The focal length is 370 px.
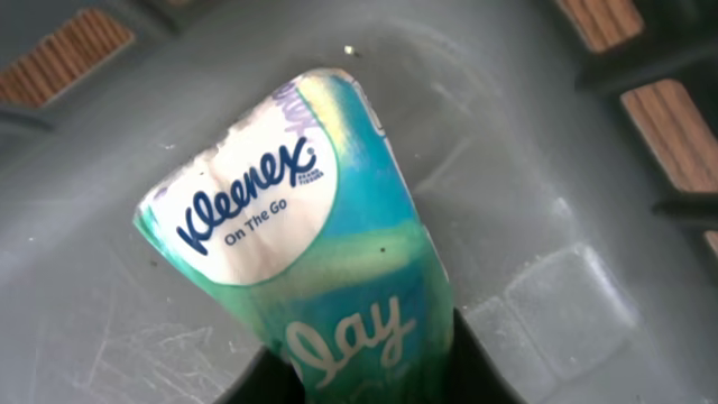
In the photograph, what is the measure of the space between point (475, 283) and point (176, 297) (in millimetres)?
82

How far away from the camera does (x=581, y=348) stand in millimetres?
101

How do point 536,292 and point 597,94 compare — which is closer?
point 597,94

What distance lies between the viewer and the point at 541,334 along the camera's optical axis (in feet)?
0.330

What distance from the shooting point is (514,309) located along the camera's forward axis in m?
0.100

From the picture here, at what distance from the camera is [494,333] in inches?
3.96

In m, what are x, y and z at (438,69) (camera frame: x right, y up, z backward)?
(0.019, 0.032, -0.088)

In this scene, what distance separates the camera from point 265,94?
91mm

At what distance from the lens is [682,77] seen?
6.2cm

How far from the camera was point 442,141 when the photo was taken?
94mm

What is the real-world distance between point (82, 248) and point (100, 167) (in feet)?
0.078

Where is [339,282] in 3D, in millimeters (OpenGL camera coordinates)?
(-4, -15, -68)

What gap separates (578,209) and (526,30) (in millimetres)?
45

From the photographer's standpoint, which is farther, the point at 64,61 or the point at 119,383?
the point at 119,383

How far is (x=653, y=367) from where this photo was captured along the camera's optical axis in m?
0.100

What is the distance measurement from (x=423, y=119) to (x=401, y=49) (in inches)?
0.70

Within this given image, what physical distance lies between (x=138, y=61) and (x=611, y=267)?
12.6cm

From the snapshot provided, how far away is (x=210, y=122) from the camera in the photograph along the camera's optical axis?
92mm

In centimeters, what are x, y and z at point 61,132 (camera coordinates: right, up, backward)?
(-6.9, 1.6, -8.3)

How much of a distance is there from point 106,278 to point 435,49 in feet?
0.347
